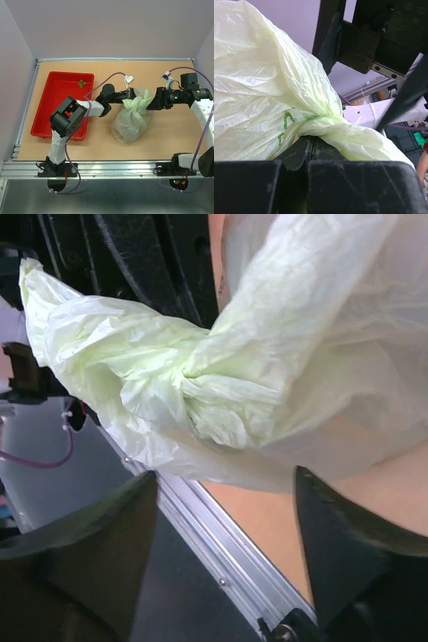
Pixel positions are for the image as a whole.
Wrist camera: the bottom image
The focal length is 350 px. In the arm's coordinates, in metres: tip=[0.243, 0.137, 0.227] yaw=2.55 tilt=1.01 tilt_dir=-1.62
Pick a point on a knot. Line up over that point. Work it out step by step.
Knot: pixel (209, 392)
Where the gripper would land: (251, 470)
Gap right in the picture ~ 0.013 m (measured in the arm's xy plane; from this camera angle, the point appears left of the landing spot)
Gap up in the picture ~ 0.034 m
Picture right, in the arm's axes = (cos(yaw), sin(yaw)) = (cos(2.55), sin(2.55)) = (-0.830, 0.558)
Picture up, in the arm's axes = (-sin(yaw), cos(yaw)) = (-0.558, -0.830)
Move = gap right * picture right + gap up * picture up = 0.013 * (-0.830, 0.558) + 0.034 * (-0.558, -0.830) = (-0.030, -0.021) m
Target = tip + move = (0.243, 0.137) + (-0.030, -0.021) = (0.213, 0.116) m
Distance to move = sqrt((-0.030)**2 + (-0.021)**2) = 0.037 m
Lined up before moving (within 0.02 m)? 0.037 >= 0.02, so no
